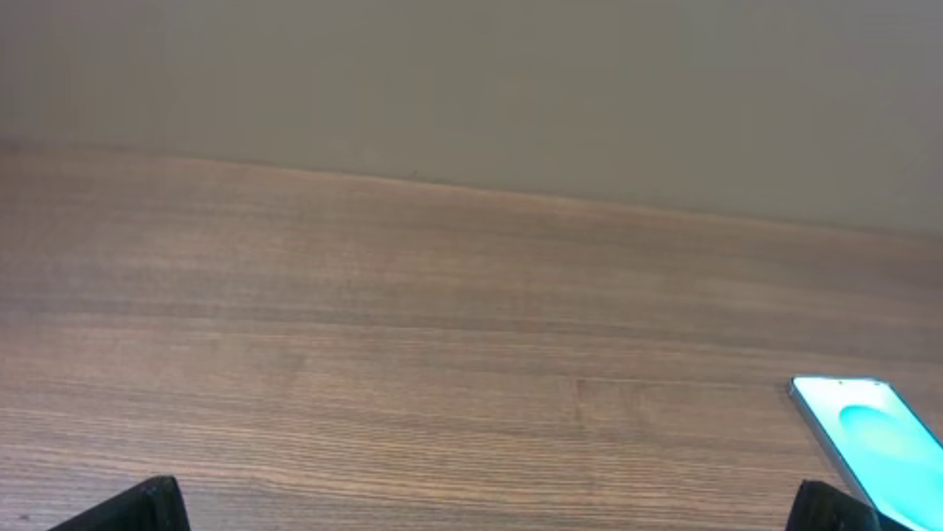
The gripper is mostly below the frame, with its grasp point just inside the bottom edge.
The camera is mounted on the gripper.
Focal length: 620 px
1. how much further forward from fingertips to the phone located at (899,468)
It's 18.9 centimetres.
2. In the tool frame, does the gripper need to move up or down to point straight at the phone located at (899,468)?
Shift down.
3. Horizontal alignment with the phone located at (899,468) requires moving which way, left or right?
That's right.
